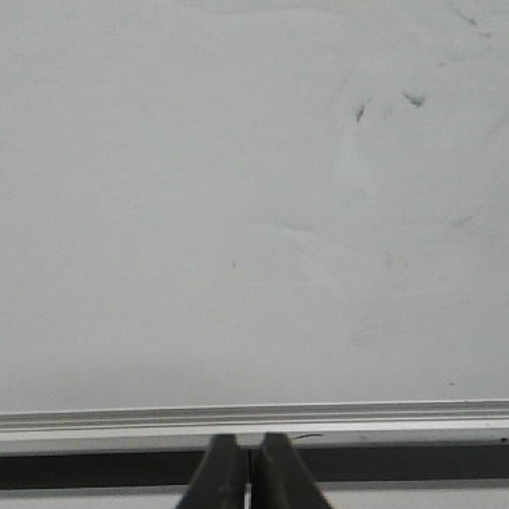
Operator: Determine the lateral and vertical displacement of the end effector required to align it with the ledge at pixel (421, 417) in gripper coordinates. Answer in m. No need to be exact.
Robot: It's 0.07 m right and 0.06 m down.
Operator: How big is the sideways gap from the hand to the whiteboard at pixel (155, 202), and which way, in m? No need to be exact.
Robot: Approximately 0.03 m left.
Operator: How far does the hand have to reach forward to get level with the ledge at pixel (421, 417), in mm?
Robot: About 123 mm.
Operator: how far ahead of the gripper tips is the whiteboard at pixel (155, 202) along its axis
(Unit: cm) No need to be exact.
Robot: It's 12 cm.
